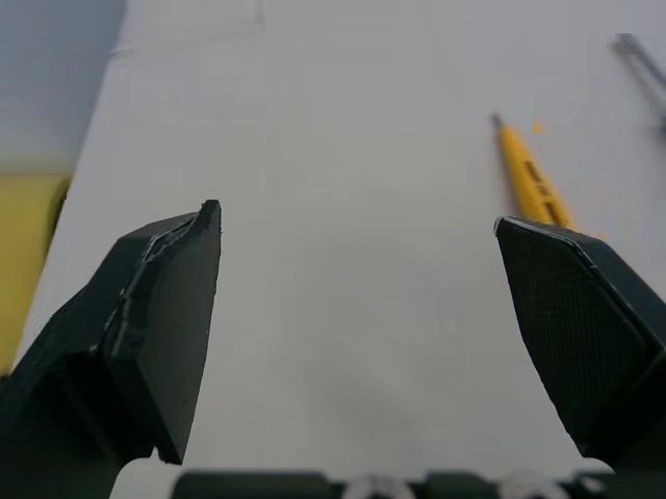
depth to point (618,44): 28.9 cm
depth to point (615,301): 6.1 cm
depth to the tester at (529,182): 21.2 cm
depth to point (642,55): 27.7 cm
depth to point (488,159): 23.6 cm
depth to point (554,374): 7.5 cm
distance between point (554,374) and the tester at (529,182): 16.1 cm
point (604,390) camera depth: 6.3 cm
